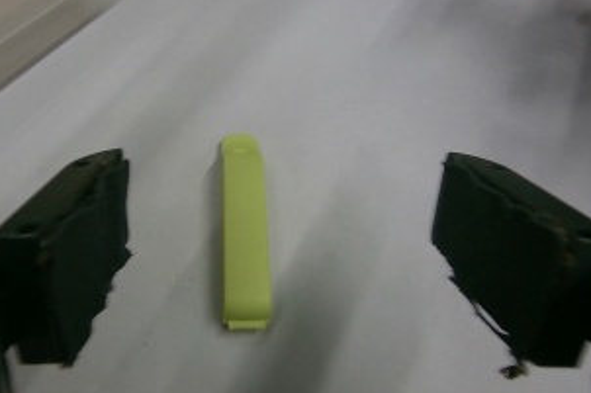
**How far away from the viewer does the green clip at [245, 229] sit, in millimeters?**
126 millimeters

